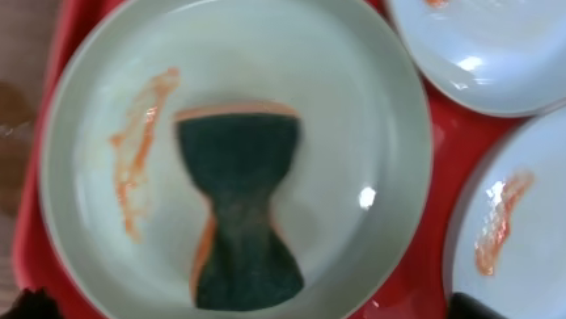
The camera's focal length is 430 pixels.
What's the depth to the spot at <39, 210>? 17.3 centimetres
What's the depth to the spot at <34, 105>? 17.5 centimetres
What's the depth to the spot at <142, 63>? 18.6 centimetres
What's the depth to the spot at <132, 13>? 17.4 centimetres
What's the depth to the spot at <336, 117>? 22.4 centimetres
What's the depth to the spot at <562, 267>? 30.4 centimetres
